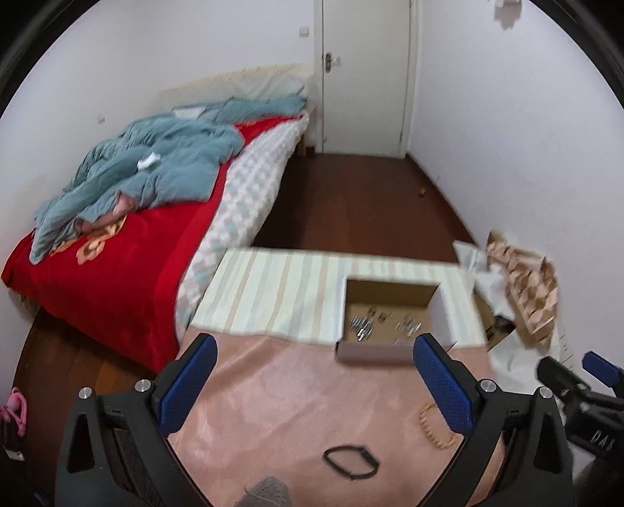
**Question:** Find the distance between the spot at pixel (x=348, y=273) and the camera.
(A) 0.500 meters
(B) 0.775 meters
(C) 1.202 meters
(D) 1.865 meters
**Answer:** A

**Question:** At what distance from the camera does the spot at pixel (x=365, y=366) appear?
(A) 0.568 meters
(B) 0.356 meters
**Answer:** B

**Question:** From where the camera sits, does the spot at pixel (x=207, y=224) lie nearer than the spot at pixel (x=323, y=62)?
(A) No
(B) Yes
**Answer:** B

